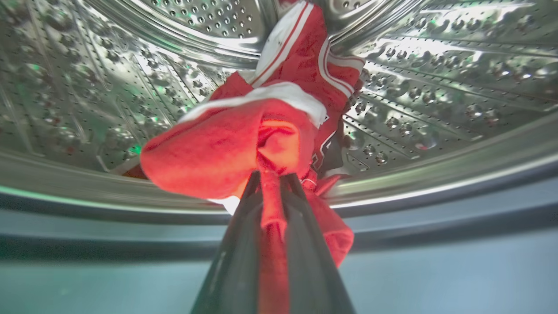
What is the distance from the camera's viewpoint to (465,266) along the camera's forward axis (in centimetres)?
12.4

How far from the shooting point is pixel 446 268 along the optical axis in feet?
0.426

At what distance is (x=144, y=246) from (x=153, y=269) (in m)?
0.016

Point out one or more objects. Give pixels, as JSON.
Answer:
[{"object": "steel drum", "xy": [439, 77]}]

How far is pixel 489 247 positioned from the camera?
0.119 metres

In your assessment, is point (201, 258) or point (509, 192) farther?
point (201, 258)

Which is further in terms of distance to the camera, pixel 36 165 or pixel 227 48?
pixel 227 48

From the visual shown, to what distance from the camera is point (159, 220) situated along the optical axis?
6.26 inches

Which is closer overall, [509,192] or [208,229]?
[509,192]

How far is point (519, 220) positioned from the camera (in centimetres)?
11.3

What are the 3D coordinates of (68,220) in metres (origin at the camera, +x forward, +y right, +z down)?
(0.123, -0.122, 0.037)

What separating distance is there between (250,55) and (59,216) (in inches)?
14.00

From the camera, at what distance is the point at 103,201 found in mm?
140

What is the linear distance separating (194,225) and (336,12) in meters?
0.359

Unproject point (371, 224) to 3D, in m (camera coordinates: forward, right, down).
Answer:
(0.165, 0.069, 0.050)

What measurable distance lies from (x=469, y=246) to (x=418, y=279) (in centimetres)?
3.6

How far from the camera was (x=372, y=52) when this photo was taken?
0.340 m

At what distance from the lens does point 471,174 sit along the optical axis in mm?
140
